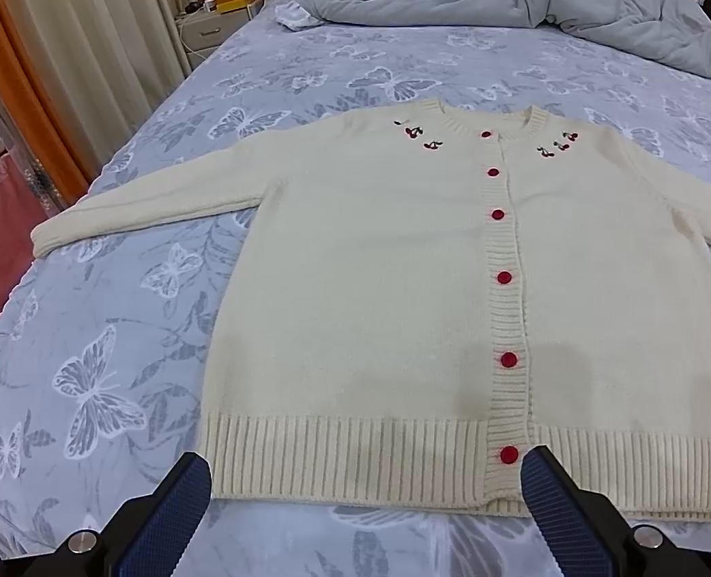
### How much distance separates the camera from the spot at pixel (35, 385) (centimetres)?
34.7 cm from the camera.

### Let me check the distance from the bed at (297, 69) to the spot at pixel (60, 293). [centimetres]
Roughly 60.5 cm in a straight line.

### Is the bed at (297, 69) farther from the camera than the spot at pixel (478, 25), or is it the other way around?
The spot at pixel (478, 25).

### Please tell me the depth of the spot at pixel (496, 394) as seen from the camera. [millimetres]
The camera is 284 mm from the spot at pixel (496, 394).

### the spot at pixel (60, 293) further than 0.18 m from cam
yes

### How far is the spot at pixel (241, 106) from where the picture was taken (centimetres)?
The camera is 67.1 cm from the spot at pixel (241, 106).

